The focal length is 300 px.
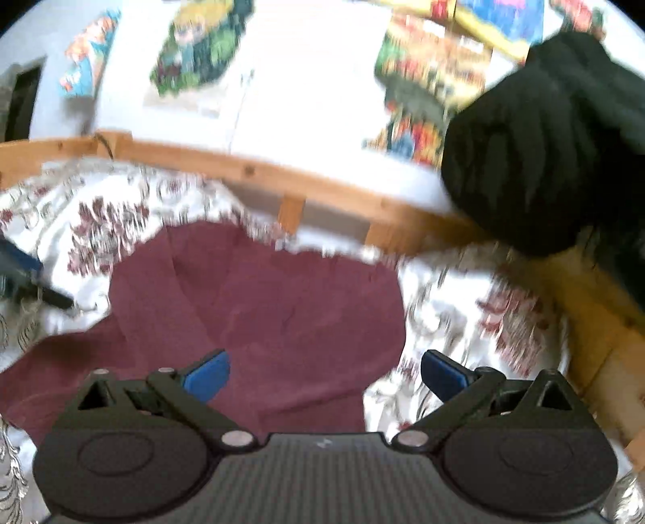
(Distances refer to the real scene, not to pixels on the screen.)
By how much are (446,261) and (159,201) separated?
560 millimetres

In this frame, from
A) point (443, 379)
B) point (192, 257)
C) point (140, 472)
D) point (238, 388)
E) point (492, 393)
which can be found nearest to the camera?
point (140, 472)

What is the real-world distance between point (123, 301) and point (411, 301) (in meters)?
0.423

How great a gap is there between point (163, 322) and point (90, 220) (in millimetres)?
246

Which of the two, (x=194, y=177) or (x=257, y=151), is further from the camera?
(x=257, y=151)

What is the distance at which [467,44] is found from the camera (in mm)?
500

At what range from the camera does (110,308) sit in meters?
0.317

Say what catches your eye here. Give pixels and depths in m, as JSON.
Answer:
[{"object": "shirt", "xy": [282, 306], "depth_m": 0.400}, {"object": "black garment", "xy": [536, 141], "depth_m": 0.280}]

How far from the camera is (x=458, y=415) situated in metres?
0.064

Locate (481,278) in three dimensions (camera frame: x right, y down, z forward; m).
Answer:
(0.256, -0.002, 0.446)

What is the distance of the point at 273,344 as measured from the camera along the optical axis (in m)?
0.343

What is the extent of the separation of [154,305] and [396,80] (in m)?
0.660

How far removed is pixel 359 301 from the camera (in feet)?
1.387

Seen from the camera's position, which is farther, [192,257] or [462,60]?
[462,60]

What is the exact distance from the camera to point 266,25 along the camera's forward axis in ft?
1.743

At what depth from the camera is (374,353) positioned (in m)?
0.355

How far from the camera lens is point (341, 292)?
45.0 cm

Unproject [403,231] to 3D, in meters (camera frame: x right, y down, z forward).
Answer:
(0.164, -0.102, 0.612)
